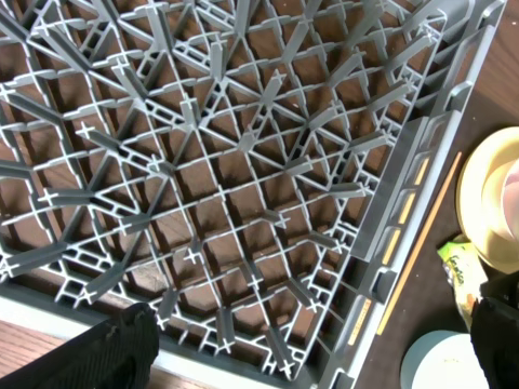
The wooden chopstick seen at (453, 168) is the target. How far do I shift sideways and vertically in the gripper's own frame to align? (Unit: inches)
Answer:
The gripper should go 6.9 inches right and 3.4 inches down.
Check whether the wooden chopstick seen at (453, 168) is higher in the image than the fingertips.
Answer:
Yes.
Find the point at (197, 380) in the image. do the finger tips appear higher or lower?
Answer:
The finger tips are higher in the image.
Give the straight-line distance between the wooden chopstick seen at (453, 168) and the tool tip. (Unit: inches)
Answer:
I estimate 15.1 inches.
